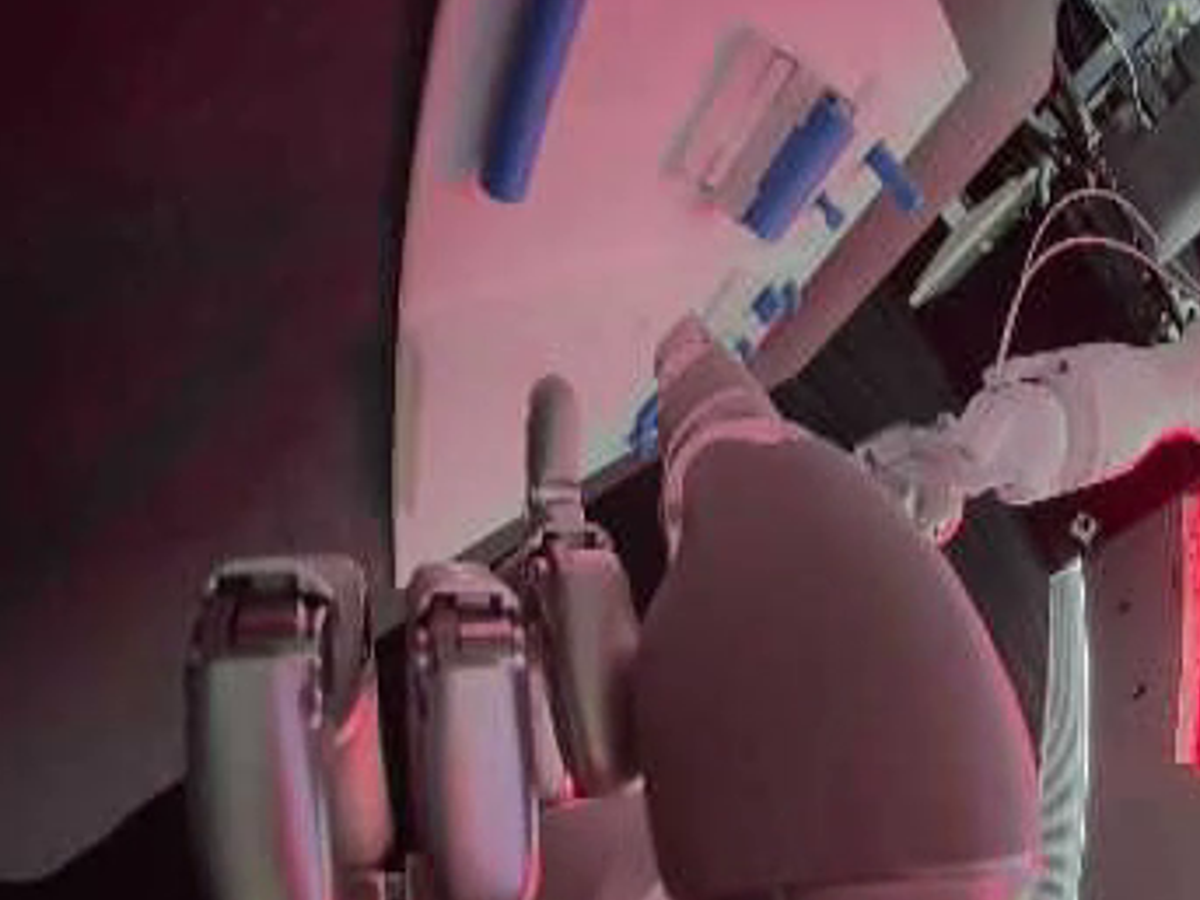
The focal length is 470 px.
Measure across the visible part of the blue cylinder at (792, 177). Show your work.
Actual size ≈ 6.2 cm
Endpoints: (757, 231), (844, 99)
Size in pixels = √((844 - 757)² + (231 - 99)²) = 158 px
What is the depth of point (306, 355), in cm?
12.7
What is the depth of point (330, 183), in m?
0.09
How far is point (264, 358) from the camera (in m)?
0.12
